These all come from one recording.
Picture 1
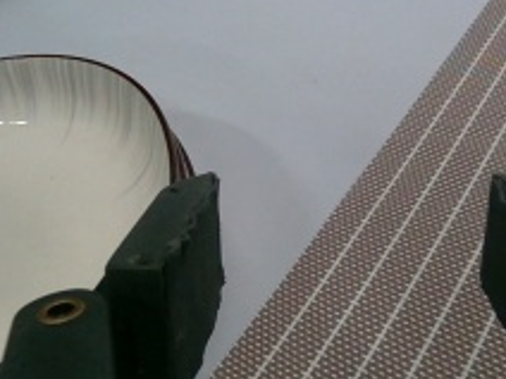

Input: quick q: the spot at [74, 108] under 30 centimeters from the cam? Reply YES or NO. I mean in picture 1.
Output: YES
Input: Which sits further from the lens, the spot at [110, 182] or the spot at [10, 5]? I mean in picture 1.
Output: the spot at [10, 5]
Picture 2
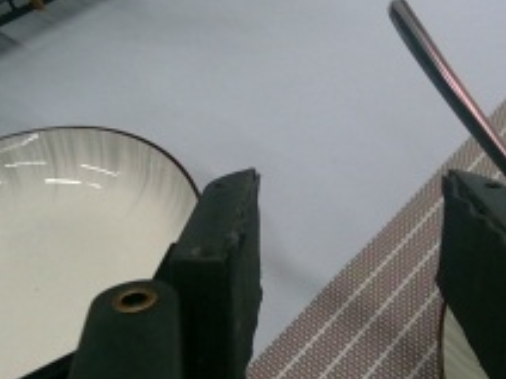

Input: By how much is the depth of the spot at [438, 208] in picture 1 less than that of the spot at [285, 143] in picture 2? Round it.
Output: 11 centimeters
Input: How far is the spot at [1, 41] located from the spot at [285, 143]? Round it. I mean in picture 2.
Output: 28 centimeters
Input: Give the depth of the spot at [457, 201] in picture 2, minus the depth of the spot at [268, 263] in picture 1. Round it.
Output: -9 centimeters
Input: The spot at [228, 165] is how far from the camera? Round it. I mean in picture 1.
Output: 21 centimeters
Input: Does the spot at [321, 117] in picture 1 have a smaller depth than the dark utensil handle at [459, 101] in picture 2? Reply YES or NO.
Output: NO
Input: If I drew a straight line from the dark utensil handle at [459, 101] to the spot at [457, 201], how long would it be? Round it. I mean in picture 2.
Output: 5 centimeters
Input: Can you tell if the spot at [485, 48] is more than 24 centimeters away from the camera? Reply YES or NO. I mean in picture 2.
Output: YES
